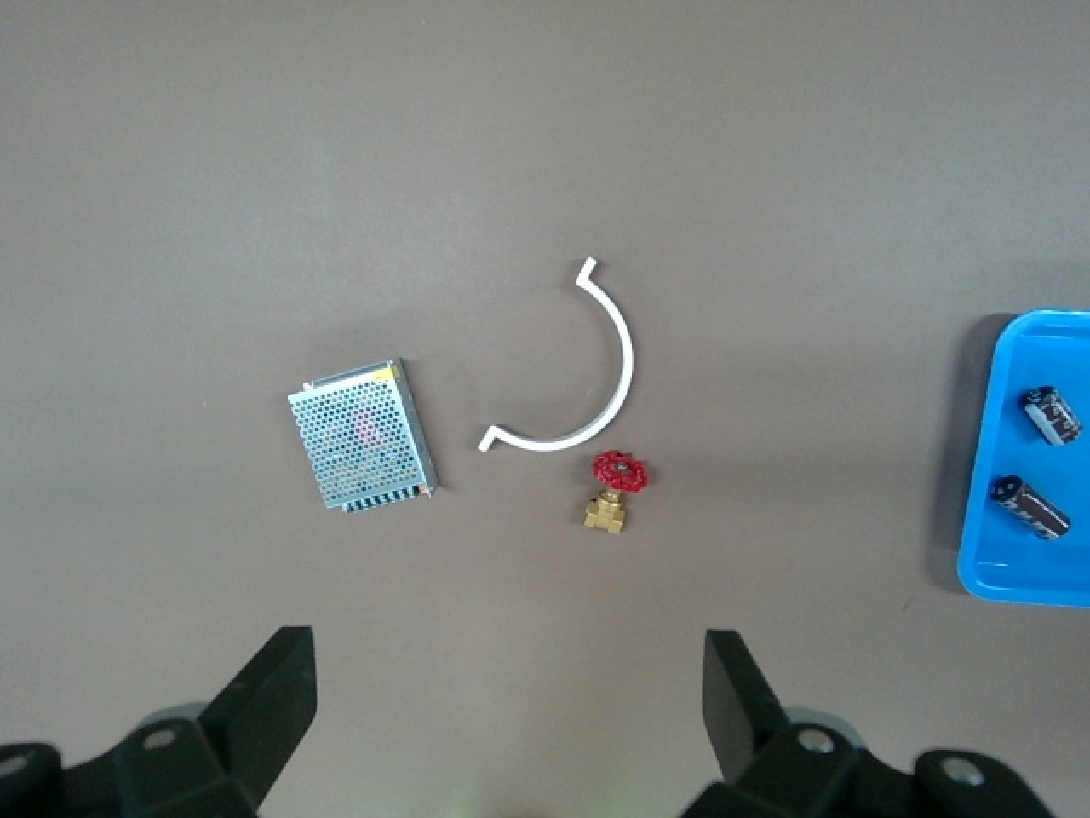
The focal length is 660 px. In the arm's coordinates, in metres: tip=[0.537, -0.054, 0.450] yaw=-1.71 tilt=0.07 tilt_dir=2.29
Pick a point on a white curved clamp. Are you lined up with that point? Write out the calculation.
White curved clamp: pixel (498, 433)
Where the gripper would land: (563, 412)
Offset right in the picture ≈ -0.058 m
Offset up in the picture ≈ -0.015 m
Picture right, in the arm's axes = (cos(yaw), sin(yaw)) = (cos(-1.71), sin(-1.71)) = (-0.139, -0.990)
Picture up, in the arm's axes = (-sin(yaw), cos(yaw)) = (0.990, -0.139)
Move = offset right * picture right + offset up * picture up = -0.058 * (-0.139, -0.990) + (-0.015) * (0.990, -0.139) = (-0.007, 0.060) m
New position = tip + move = (0.537, -0.054) + (-0.007, 0.060) = (0.530, 0.006) m
Length of the move = sqrt((-0.007)^2 + 0.060^2) = 0.060 m
Lined up (within 0.02 m)? 0.060 >= 0.02, so no
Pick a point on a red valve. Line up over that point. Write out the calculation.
Red valve: pixel (619, 469)
Where the gripper would land: (563, 412)
Offset right in the picture ≈ 0.050 m
Offset up in the picture ≈ -0.048 m
Picture right, in the arm's axes = (cos(yaw), sin(yaw)) = (cos(-1.71), sin(-1.71)) = (-0.139, -0.990)
Picture up, in the arm's axes = (-sin(yaw), cos(yaw)) = (0.990, -0.139)
Move = offset right * picture right + offset up * picture up = 0.050 * (-0.139, -0.990) + (-0.048) * (0.990, -0.139) = (-0.054, -0.043) m
New position = tip + move = (0.537, -0.054) + (-0.054, -0.043) = (0.483, -0.097) m
Length of the move = sqrt((-0.054)^2 + (-0.043)^2) = 0.069 m
Lined up already (within 0.02 m)? 0.069 >= 0.02, so no
